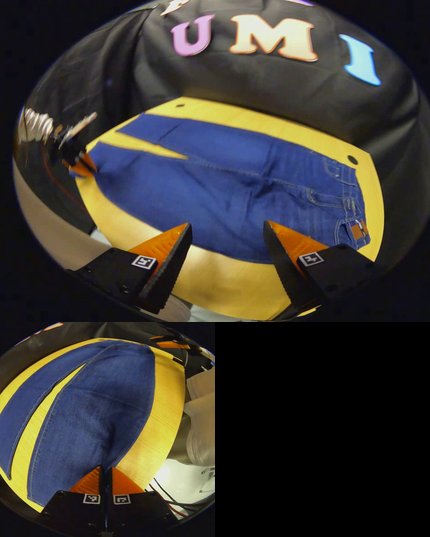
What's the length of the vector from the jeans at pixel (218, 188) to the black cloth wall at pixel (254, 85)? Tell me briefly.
46.5cm
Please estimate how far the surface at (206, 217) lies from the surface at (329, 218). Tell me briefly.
Roughly 24.2cm.
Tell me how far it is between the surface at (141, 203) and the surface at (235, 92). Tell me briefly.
Straight line: 57.2cm.
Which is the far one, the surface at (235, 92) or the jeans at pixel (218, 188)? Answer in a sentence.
The farther one is the surface at (235, 92).
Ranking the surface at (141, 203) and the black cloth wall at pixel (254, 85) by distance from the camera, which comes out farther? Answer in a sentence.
The black cloth wall at pixel (254, 85) is the more distant one.
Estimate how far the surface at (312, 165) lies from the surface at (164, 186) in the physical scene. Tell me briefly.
36.8cm
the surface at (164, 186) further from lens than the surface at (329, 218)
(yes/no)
Yes
